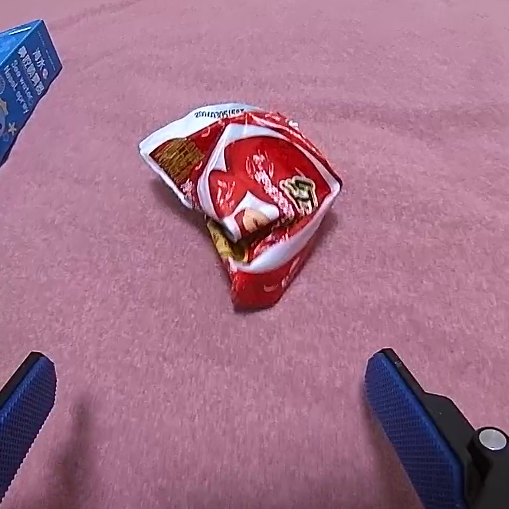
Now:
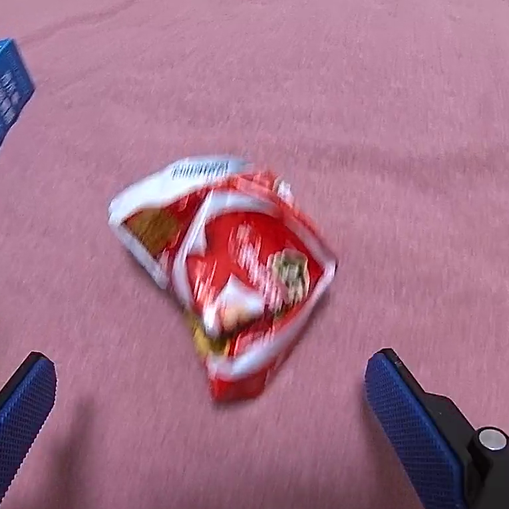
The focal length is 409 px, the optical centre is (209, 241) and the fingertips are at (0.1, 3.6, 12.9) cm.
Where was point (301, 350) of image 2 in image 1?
[313, 264]
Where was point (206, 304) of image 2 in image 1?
[227, 213]
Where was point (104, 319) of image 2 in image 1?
[132, 245]
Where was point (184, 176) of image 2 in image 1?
[206, 116]
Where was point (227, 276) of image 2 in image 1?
[245, 191]
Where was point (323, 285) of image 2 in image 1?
[331, 198]
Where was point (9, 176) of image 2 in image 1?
[41, 138]
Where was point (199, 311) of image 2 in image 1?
[221, 217]
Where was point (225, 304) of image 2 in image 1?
[244, 209]
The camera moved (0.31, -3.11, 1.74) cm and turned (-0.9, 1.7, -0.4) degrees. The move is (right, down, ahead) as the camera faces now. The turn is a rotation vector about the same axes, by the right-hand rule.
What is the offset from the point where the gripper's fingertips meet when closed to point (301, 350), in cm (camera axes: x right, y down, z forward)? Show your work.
Match in image 1: (313, 264)
Lens distortion: small
With the camera's turn undone = (313, 264) rotated by (0.9, -1.7, 0.4) degrees = (300, 258)
Shift in y = 258 - 350 = -92 px
Pixels from centre = 258 - 241 = 17 px
Depth = (focal length * move down - pixels from centre * move ahead) / shift = (409 * (-3.11) - 17 * 1.74) / (-92) = (-1271.99 - 29.58) / (-92) = -1301.57 / (-92) = 14.1 cm
Right of the camera ~ 3.3 cm
Down from the camera ~ 3.9 cm
From the fingertips = (right, down, depth) - fingertips = (3.3, 3.9, 14.1) - (0.1, 3.6, 12.9) = (3.2, 0.3, 1.2) cm
Between the fingers? maybe
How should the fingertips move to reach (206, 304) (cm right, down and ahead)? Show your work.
Match in image 1: (227, 213)
Lens distortion: small
With the camera's turn undone = (227, 213) rotated by (0.9, -1.7, 0.4) degrees = (215, 207)
Shift in y = 207 - 304 = -97 px
Pixels from centre = 207 - 241 = -34 px
Depth = (focal length * move down - pixels from centre * move ahead) / shift = (409 * (-3.11) - (-34) * 1.74) / (-97) = (-1271.99 - (-59.16)) / (-97) = -1212.83 / (-97) = 12.5 cm
Right of the camera = (x - centre x) * depth / focal length = (206 - 209) * 12.5 / 409 = -0.1 cm
Down from the camera = (y - centre y) * depth / focal length = (304 - 241) * 12.5 / 409 = 1.9 cm
From the fingertips = (right, down, depth) - fingertips = (-0.1, 1.9, 12.5) - (0.1, 3.6, 12.9) = (-0.2, -1.7, -0.4) cm
Between the fingers? maybe
